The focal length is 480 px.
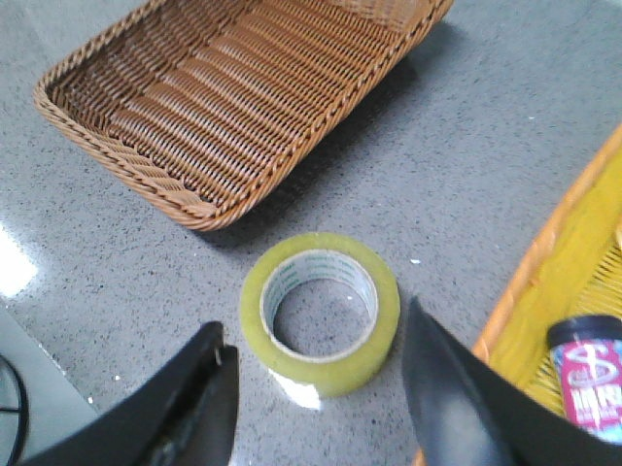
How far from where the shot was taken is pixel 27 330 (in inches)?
15.13

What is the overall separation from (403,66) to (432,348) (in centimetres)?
45.0

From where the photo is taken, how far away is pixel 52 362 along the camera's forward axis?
0.370 metres

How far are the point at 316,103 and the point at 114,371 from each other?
294 millimetres

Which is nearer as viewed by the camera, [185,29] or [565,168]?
[565,168]

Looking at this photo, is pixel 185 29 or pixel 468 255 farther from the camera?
pixel 185 29

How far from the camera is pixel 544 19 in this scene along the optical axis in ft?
1.692

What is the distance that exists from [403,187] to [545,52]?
222 mm

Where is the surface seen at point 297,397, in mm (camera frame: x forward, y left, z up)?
(345, 7, -126)

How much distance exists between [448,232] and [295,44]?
258mm

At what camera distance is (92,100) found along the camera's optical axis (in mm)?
457

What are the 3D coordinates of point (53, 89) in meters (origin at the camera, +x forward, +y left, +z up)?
(0.426, 0.224, 0.116)

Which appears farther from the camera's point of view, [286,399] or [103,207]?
[103,207]

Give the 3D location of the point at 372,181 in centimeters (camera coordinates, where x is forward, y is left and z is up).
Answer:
(43.1, -5.8, 3.7)

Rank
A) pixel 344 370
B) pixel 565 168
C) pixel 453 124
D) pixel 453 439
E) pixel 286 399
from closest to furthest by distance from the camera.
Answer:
pixel 453 439, pixel 344 370, pixel 286 399, pixel 565 168, pixel 453 124

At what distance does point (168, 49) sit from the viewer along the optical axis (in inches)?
19.46

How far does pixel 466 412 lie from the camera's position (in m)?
0.074

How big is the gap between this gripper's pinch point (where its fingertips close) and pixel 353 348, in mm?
205

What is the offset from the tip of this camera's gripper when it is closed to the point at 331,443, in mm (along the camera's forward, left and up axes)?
(212, -13, -119)

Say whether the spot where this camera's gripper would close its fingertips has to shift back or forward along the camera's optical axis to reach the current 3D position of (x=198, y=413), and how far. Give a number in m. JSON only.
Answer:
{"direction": "back", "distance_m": 0.031}

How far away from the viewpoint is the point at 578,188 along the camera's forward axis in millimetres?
340

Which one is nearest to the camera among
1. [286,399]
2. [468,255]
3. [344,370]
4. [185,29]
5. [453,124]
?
[344,370]

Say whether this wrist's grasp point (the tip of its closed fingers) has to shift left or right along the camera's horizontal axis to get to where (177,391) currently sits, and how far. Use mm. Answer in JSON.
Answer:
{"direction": "left", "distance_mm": 25}

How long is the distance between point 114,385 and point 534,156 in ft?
1.303

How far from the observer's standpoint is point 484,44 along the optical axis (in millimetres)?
504

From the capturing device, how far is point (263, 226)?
0.416 meters

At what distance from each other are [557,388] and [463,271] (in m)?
0.103
